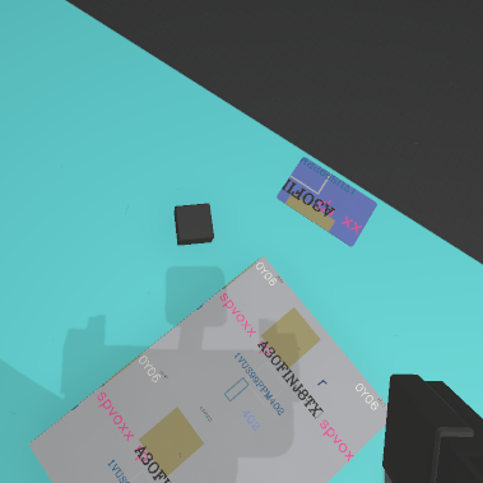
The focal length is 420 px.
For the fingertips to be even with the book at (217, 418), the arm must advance 211 millimetres.
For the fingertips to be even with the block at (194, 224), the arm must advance 275 millimetres.
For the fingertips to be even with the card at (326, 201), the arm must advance 321 millimetres.
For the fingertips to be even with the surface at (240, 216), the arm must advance 308 millimetres.
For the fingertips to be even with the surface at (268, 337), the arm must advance 241 millimetres.
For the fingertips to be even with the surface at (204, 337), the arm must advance 236 millimetres.
